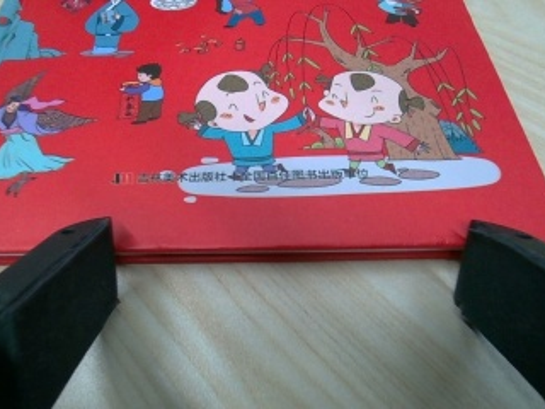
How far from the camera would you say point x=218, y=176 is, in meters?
Looks like 0.096 meters.
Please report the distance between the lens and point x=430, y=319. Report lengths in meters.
Its depth is about 0.098 meters.
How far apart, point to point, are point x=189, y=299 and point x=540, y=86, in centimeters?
approx 14.4 centimeters
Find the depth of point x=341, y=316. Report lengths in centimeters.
Maybe 9.7 centimeters.
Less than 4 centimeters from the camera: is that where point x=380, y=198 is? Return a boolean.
False
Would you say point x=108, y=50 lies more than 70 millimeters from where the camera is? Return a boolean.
True
